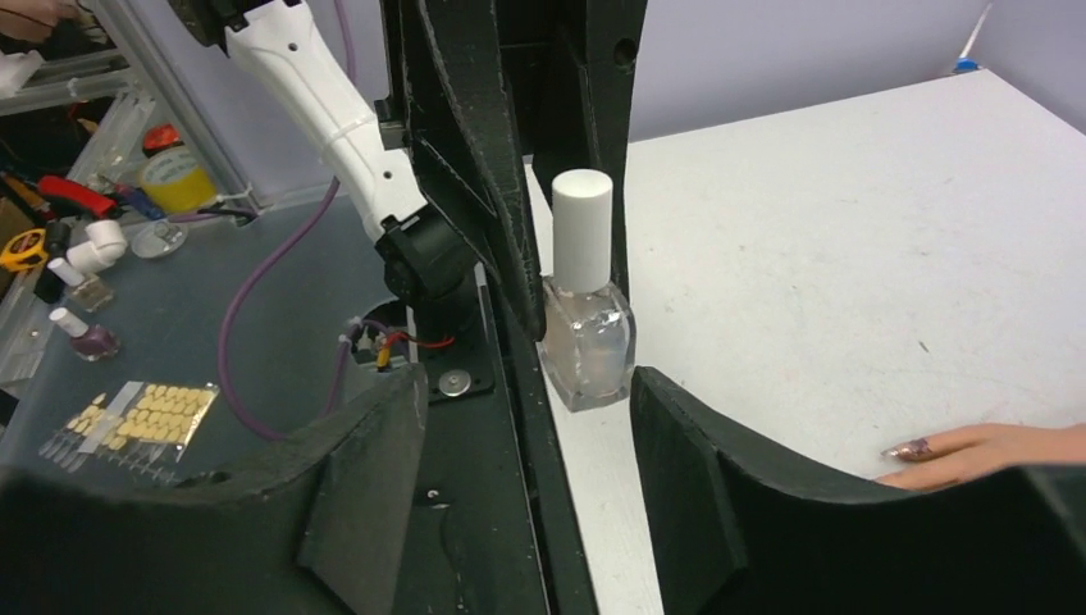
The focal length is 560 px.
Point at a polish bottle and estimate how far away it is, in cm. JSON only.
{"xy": [89, 291], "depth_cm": 64.4}
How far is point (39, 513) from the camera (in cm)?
3.6
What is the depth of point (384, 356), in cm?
54.7
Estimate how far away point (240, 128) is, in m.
0.675
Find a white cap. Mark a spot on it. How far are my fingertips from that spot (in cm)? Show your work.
Where the fingertips would meet: pixel (527, 375), depth ~ 14.9 cm
White cap: pixel (582, 186), depth ~ 13.9 cm
Ahead = object depth - fingertip depth = 13.9 - 14.9 = -1.0 cm
Right of the fingertips ~ 1.4 cm
Down from the fingertips ~ -4.8 cm
Total distance = sqrt(ahead**2 + right**2 + down**2) = sqrt((-1.0)**2 + 1.4**2 + (-4.8)**2) = 5.1 cm
